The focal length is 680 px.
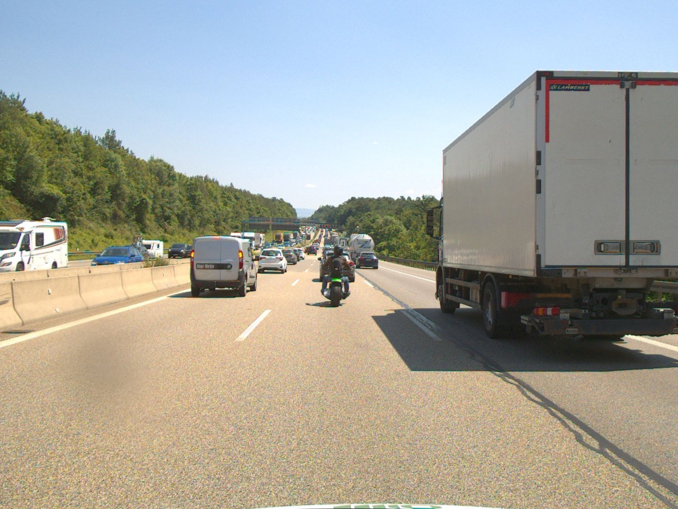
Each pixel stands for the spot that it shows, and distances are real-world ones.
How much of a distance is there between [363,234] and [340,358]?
68284 millimetres

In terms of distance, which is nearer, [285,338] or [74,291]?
[285,338]

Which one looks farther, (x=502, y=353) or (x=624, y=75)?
(x=502, y=353)

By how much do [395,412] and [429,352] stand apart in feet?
12.8

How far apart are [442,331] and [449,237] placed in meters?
3.44

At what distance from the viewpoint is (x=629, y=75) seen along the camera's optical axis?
9.01 meters

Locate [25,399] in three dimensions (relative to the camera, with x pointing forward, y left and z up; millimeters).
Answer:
(7182, 3260, -1436)

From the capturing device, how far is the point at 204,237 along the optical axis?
884 inches

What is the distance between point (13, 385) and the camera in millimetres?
7831

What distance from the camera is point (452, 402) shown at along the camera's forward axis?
7.11 metres

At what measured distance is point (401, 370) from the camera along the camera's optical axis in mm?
8951

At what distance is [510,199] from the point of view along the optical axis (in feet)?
36.0

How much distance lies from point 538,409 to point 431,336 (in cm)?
584

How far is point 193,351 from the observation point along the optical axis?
1039cm

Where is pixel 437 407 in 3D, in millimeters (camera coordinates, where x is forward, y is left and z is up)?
(6913, -997, -1472)

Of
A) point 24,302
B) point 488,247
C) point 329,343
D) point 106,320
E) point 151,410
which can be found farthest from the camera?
point 106,320

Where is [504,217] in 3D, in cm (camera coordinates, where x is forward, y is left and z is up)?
(1128, -275, 58)

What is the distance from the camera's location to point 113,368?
8.91m

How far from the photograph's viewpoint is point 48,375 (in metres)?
8.44

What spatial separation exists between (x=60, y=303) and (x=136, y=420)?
10.2 metres

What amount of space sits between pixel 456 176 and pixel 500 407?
932 cm

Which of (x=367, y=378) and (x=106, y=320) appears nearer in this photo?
(x=367, y=378)

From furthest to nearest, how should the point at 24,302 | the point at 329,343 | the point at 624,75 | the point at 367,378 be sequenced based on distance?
the point at 24,302 → the point at 329,343 → the point at 624,75 → the point at 367,378
